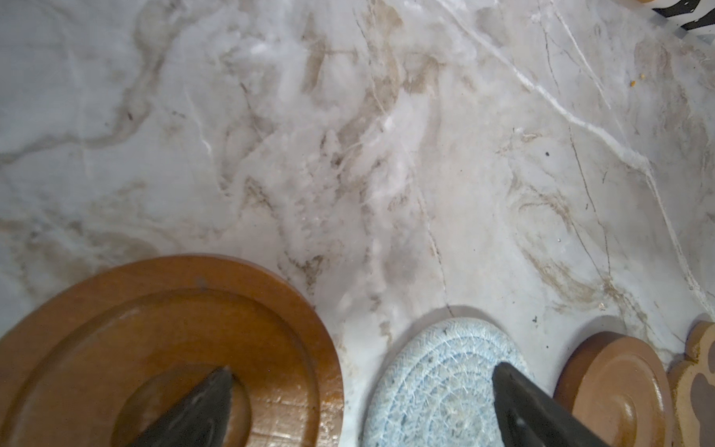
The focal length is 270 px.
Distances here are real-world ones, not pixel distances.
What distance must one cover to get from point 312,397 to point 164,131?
0.111 metres

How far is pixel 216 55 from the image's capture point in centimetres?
10.7

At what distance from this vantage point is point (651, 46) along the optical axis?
21.7 centimetres

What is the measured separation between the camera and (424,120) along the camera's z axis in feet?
0.455

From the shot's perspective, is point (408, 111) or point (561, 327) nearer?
point (408, 111)

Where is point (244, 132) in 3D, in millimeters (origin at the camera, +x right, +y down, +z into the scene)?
(-45, -34, 108)

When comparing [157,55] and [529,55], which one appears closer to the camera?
[157,55]

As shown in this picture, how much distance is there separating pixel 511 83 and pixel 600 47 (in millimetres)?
97

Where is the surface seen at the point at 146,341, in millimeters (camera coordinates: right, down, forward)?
(-69, 36, 86)

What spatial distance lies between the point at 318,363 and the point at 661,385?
0.798 feet

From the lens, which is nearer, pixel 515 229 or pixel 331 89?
pixel 331 89

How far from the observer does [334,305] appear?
117 mm

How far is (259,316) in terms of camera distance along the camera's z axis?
98mm

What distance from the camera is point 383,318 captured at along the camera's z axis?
12.4 cm

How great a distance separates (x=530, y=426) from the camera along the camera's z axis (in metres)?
0.071

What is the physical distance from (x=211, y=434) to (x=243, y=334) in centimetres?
2.8

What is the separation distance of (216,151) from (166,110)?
0.068 ft

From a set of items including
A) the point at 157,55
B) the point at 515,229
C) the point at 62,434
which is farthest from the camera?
the point at 515,229

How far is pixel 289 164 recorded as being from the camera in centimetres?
11.4

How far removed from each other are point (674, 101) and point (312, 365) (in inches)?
13.52

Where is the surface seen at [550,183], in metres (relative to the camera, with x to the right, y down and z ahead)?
(0.123, -0.023, 0.168)

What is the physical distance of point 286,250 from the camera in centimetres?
11.1

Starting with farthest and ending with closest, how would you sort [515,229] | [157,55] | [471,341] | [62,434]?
[515,229], [471,341], [157,55], [62,434]
